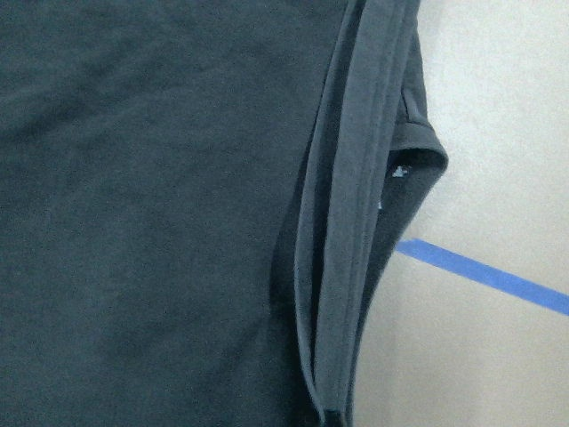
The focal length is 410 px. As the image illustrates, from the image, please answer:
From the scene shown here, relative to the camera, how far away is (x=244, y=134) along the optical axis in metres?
0.207

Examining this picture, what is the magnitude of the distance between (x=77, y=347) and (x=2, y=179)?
0.086m

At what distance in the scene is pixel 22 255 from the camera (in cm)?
18.6

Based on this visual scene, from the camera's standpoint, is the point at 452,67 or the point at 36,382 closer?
the point at 36,382

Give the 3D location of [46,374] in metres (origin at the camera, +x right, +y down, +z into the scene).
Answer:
(-0.101, 0.069, 0.174)

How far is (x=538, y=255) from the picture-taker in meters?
0.213

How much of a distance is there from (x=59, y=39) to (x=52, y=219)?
94mm

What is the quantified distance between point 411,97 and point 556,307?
0.130 m

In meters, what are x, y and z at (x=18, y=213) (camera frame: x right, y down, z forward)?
(-0.124, 0.000, 0.189)

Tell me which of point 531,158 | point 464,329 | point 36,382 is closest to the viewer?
point 36,382

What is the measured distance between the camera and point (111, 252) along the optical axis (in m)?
0.187

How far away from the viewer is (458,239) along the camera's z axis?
211 mm

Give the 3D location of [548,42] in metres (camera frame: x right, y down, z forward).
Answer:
(0.156, -0.101, 0.243)

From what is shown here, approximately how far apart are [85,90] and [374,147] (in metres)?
0.146

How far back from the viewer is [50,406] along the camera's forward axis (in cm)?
17.2

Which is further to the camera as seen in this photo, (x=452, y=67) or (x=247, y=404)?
(x=452, y=67)

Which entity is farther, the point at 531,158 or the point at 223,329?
the point at 531,158

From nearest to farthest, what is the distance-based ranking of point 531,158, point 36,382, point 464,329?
point 36,382, point 464,329, point 531,158

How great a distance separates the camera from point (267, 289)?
18.7cm

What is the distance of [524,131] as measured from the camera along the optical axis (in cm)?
22.9

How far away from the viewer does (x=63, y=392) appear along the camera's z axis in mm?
173

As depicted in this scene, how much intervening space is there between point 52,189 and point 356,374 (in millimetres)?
167

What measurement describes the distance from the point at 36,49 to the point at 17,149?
55 millimetres
